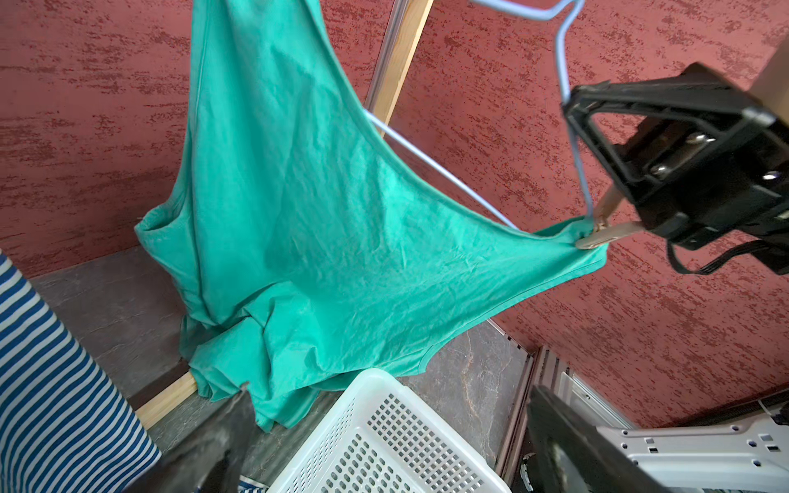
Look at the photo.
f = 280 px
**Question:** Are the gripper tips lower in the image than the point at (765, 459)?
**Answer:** no

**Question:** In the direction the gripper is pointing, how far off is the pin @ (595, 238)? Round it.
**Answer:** ~0.14 meters

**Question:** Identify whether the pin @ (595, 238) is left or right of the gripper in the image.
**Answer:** right

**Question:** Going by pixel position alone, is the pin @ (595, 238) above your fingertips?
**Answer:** yes

